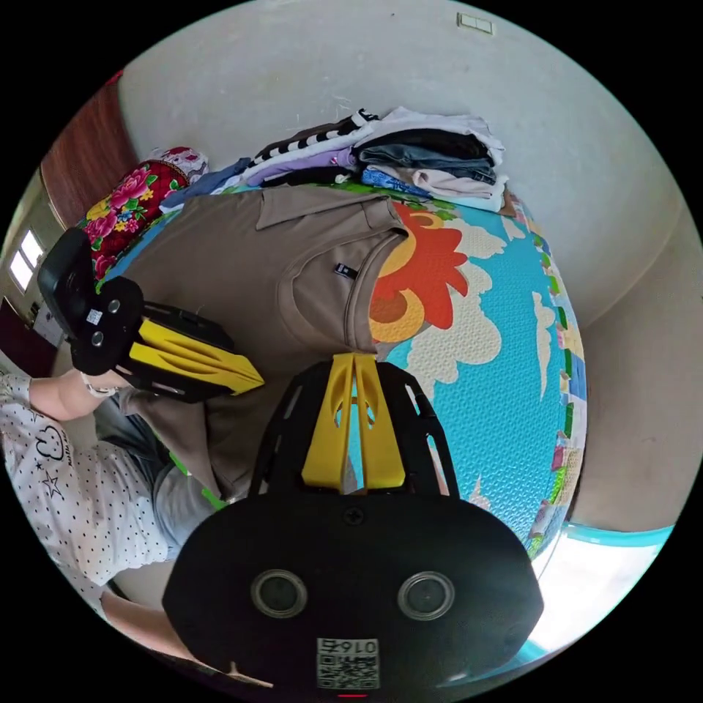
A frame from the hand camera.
<question>Quick one: depth of the surface at [492, 326], in centimetres? Number only.</question>
<answer>25.9</answer>
<question>Checking: how far is the surface at [492, 326] from the surface at [198, 443], in centimetres? Number only.</question>
<answer>43.1</answer>
<question>Which is nearer to the camera, would you say: the surface at [198, 443] or the surface at [362, 363]?</question>
<answer>surface at [362, 363]</answer>
<question>Judging by depth only, is the surface at [190, 397] nearer to the viewer than the surface at [515, 402]? (Y/N)</question>
<answer>Y.</answer>
<question>How far is it from the surface at [310, 277] over to the surface at [362, 363], in centimetres? Number only.</question>
<answer>25.1</answer>
<question>What's the camera depth reading for the surface at [310, 277], in centimetres? Number only.</question>
<answer>31.1</answer>
<question>Please determine how far apart the surface at [221, 494] and the surface at [190, 397] are. Give it in centimetres. Number only.</question>
<answer>12.4</answer>
